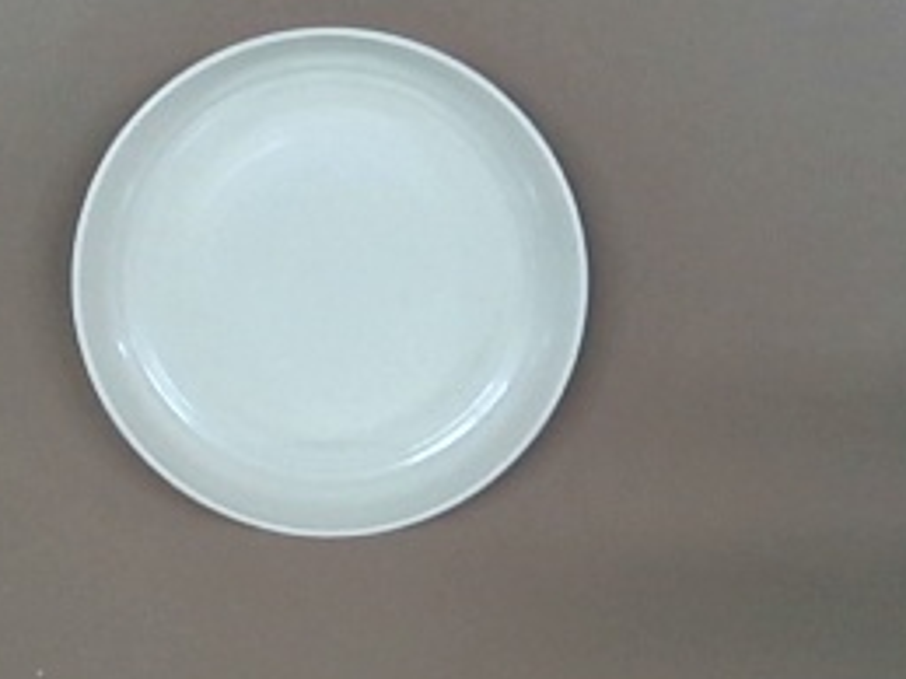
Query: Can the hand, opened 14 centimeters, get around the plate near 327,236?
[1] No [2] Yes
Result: [1]
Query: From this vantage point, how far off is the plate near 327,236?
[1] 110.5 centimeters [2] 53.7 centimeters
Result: [2]
